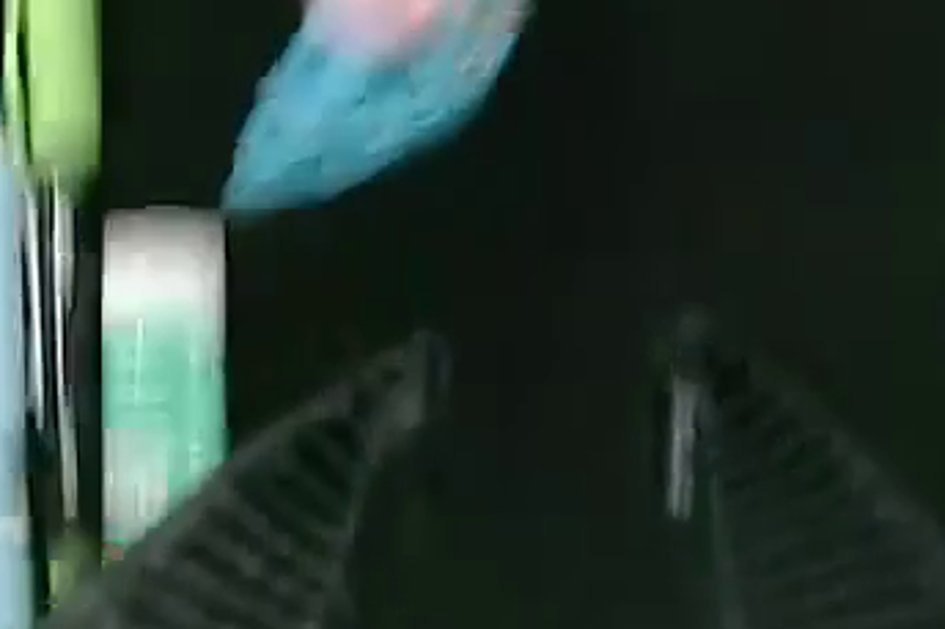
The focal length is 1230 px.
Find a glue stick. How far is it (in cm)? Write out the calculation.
Position in the image: (166, 435)
Edges: (103, 383), (223, 383)
Size in pixels = 223 - 103 = 120 px
True size ≈ 2.0 cm
Depth = focal length · true size / size in pixels = 1230 · 2.0 / 120 = 20.5 cm
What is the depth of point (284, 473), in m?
0.11
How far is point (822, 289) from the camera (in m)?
0.22
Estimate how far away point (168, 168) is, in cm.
21.7
